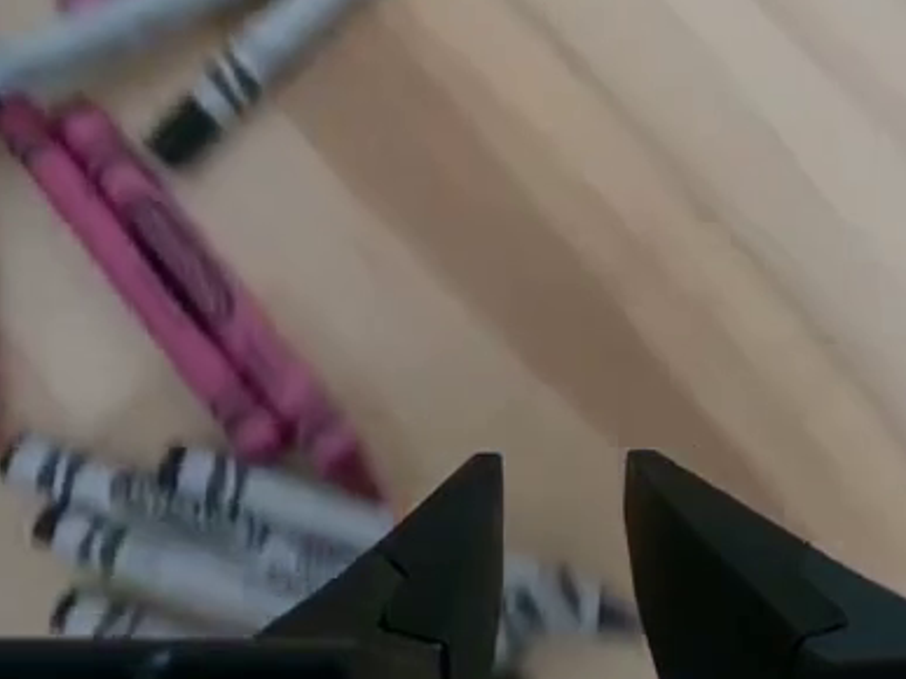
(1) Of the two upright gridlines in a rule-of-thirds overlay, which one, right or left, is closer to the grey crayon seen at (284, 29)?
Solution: left
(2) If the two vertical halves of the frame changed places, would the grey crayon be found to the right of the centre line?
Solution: yes
